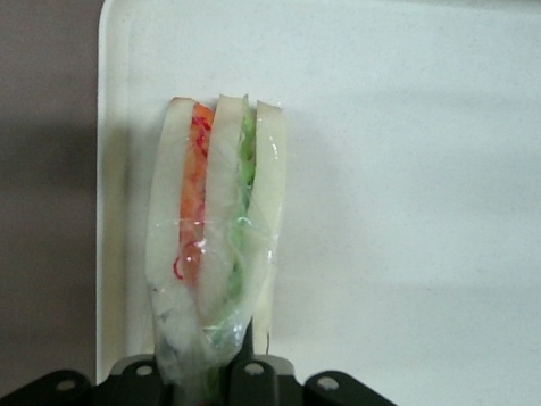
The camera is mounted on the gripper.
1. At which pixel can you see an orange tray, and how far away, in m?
can't see any orange tray
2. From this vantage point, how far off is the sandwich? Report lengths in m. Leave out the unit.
0.135
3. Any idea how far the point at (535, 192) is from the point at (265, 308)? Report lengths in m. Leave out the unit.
0.158
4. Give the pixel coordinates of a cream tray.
(424, 167)
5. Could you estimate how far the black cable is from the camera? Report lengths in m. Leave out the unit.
no black cable in this image
